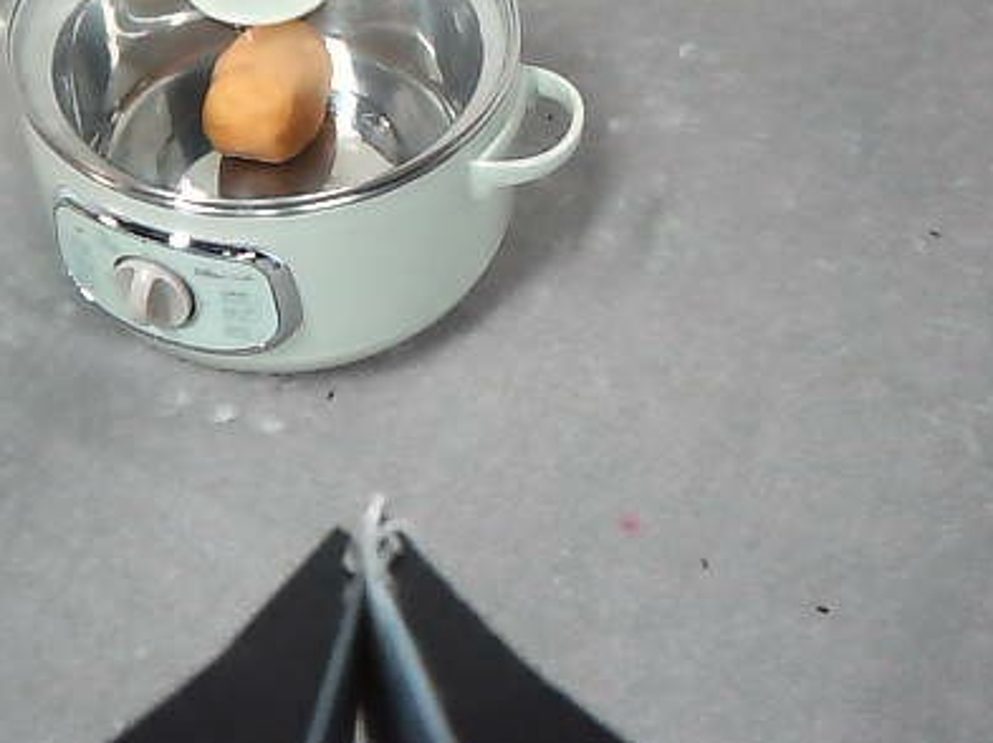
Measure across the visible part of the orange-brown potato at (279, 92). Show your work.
True size ≈ 6.0 cm
Opposite edges: (210, 82), (328, 99)
Size in pixels = √((328 − 210)² + (99 − 82)²) = 119 px
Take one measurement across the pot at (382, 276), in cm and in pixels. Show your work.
True size ≈ 22.9 cm
Opposite edges: (44, 192), (518, 41)
Size in pixels = √((518 − 44)² + (192 − 41)²) = 497 px
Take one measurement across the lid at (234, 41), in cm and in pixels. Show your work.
True size ≈ 24.1 cm
Opposite edges: (8, 41), (516, 41)
Size in pixels = 516 − 8 = 508 px
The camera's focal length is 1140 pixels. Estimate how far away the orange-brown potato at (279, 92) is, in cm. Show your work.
Distance from the camera = focal length × true size / size in pixels = 1140 × 6.0 / 119 = 57.5 cm
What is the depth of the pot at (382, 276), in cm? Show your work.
Distance from the camera = focal length × true size / size in pixels = 1140 × 22.9 / 497 = 52.5 cm
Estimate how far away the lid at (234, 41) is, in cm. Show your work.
Distance from the camera = focal length × true size / size in pixels = 1140 × 24.1 / 508 = 54.1 cm
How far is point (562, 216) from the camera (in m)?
0.639
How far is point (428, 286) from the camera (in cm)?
54.0
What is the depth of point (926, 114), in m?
0.680
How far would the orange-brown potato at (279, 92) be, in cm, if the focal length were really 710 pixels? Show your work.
Distance from the camera = focal length × true size / size in pixels = 710 × 6.0 / 119 = 35.8 cm
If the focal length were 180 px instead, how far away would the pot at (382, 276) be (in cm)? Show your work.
Distance from the camera = focal length × true size / size in pixels = 180 × 22.9 / 497 = 8.3 cm
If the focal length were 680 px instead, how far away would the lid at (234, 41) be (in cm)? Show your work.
Distance from the camera = focal length × true size / size in pixels = 680 × 24.1 / 508 = 32.3 cm
